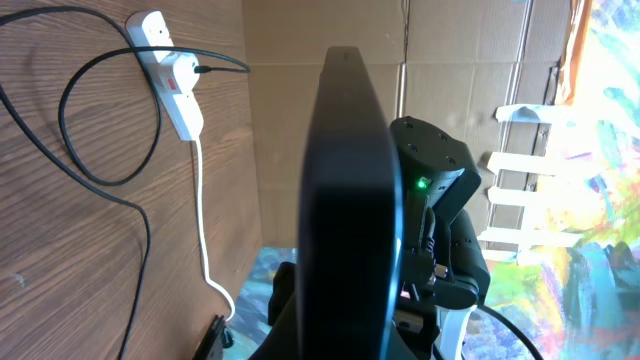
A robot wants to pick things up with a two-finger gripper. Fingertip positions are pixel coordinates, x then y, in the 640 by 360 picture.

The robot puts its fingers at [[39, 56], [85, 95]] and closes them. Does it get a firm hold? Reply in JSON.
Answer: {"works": true}

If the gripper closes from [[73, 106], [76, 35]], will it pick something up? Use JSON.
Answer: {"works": true}

